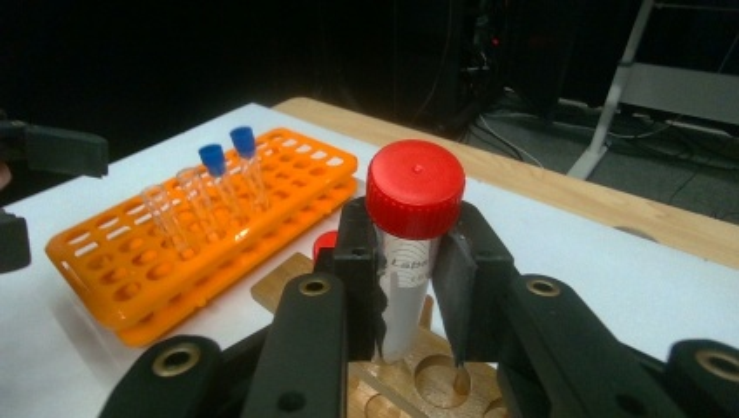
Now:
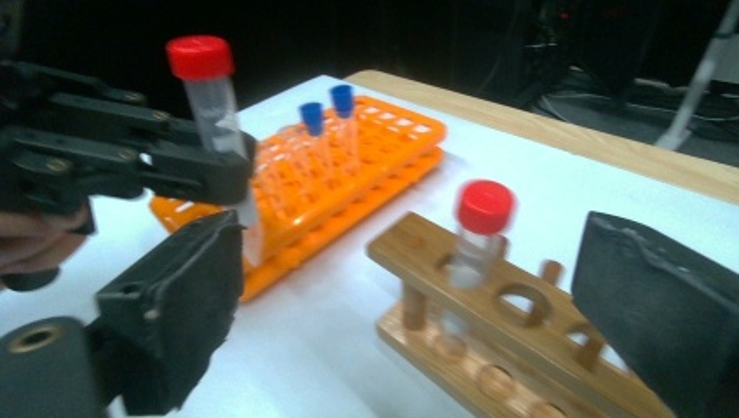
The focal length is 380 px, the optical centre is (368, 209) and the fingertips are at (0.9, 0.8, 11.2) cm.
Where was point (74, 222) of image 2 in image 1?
out of view
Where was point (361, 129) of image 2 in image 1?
[274, 164]
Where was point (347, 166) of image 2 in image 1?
[257, 201]
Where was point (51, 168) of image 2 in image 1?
out of view
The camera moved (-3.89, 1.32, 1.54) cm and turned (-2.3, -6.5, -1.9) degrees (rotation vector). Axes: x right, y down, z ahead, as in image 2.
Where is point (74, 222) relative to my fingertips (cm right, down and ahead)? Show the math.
Match in image 1: out of view, so can't triangulate
Estimated depth ≈ 14.8 cm
Right of the camera = (x - centre x) × depth / focal length = (74 - 368) × 14.8 / 380 = -11.5 cm
Down from the camera = (y - centre y) × depth / focal length = (222 - 209) × 14.8 / 380 = 0.5 cm
From the fingertips = (right, down, depth) - fingertips = (-11.5, 0.5, 14.8) - (0.9, 0.8, 11.2) = (-12.4, -0.3, 3.6) cm
Between the fingers? no
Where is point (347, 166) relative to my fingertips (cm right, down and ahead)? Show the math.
Match in image 1: (257, 201)
Lens distortion: small
Without the rotation = (257, 201) rotated by (2.3, 6.5, 1.9) degrees = (303, 183)
Parallax in x = 303 - 347 = -44 px
Pixels from centre = 303 - 368 = -65 px
Depth = (focal length × move right - pixels from centre × move ahead) / parallax = (380 × (-3.89) - (-65) × 1.54) / (-44) = (-1478.2 - (-100.1)) / (-44) = -1378.1 / (-44) = 31.3 cm
Right of the camera = (x - centre x) × depth / focal length = (347 - 368) × 31.3 / 380 = -1.7 cm
Down from the camera = (y - centre y) × depth / focal length = (166 - 209) × 31.3 / 380 = -3.5 cm
From the fingertips = (right, down, depth) - fingertips = (-1.7, -3.5, 31.3) - (0.9, 0.8, 11.2) = (-2.6, -4.3, 20.1) cm
Between the fingers? no
